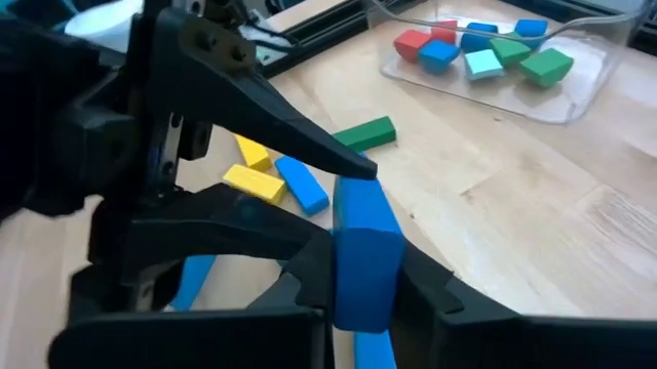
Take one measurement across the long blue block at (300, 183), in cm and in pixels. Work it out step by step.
Actual size ≈ 2.5 cm
Edges: (291, 190), (312, 176)
Size in pixels = √((312 − 291)² + (190 − 176)²) = 25 px
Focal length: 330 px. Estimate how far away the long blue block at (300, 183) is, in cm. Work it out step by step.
Distance = focal length × actual size ÷ size in pixels = 330 × 2.5 ÷ 25 = 33.0 cm
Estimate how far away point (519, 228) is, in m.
0.257
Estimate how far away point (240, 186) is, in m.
0.339
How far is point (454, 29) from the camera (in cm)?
39.4
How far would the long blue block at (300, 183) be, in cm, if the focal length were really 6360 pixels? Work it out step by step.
Distance = focal length × actual size ÷ size in pixels = 6360 × 2.5 ÷ 25 = 636.0 cm
